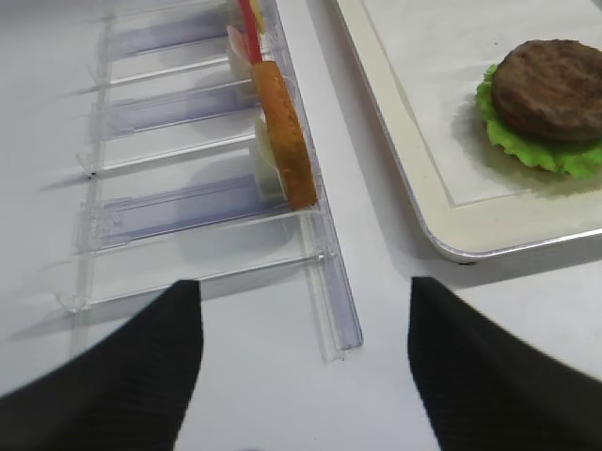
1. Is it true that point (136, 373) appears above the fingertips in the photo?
No.
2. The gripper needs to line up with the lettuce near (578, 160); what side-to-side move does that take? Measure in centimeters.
The left/right displacement of the lettuce near (578, 160) relative to the tool tip is 20.0 centimeters right.
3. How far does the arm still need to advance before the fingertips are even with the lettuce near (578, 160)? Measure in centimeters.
Depth-wise, along the approach, the lettuce near (578, 160) lies in front of the fingers by 21.9 centimeters.
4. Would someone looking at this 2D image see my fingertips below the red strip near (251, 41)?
Yes.
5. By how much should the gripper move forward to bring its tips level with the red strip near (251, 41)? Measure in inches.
Counting only the direction the gripper points, the red strip near (251, 41) is ahead of the jaw tips by 11.4 inches.
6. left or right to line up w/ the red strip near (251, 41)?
The red strip near (251, 41) is positioned to the gripper's left.
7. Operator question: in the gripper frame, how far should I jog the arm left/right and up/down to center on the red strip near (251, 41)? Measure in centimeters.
Aligning the claw with the red strip near (251, 41) in the end effector's frame takes 3.8 centimeters left and 5.6 centimeters up.
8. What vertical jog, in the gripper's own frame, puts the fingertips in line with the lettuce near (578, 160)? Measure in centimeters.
The TCP, moving up or down in gripper coordinates to center on the lettuce near (578, 160), needs to go 2.3 centimeters down.
